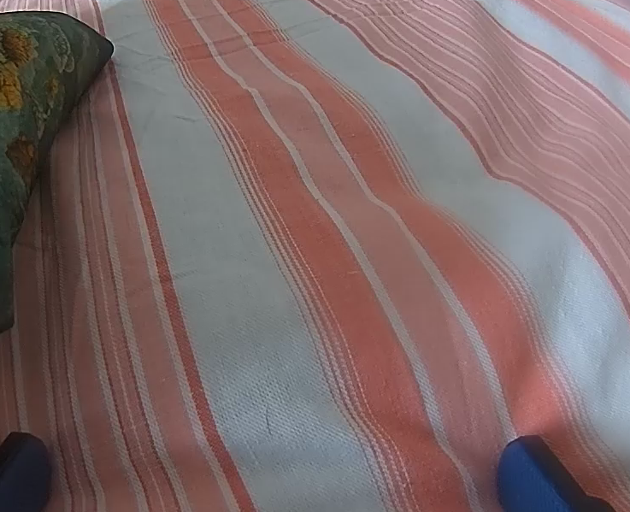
The surface at [167, 229] lies at roughly 0.137 metres from the camera.
Comparing the surface at [568, 485] with the surface at [263, 315], the nearer to the camera is the surface at [568, 485].
The surface at [209, 141] and the surface at [36, 219] are 0.059 metres apart.
Along the camera's viewing axis, the surface at [491, 269] is 0.129 metres out.
A straight line from the surface at [167, 229] to the surface at [568, 485] would be 0.112 metres long.
Relative to the camera, the surface at [164, 401] sits at a depth of 0.106 metres.
